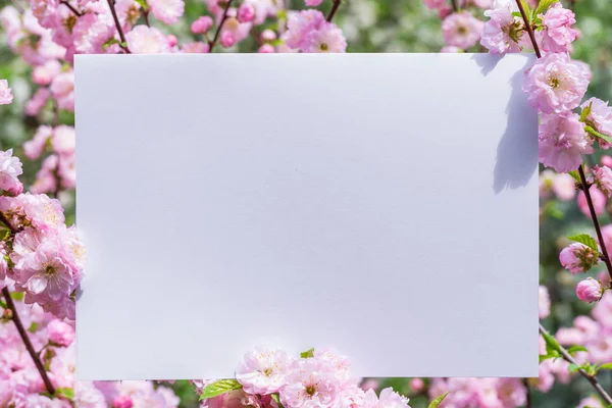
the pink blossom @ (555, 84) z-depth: 19.8 in
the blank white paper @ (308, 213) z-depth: 20.1 in
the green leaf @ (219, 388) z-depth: 19.8 in
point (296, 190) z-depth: 20.1 in
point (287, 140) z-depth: 20.1 in
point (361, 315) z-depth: 20.0 in
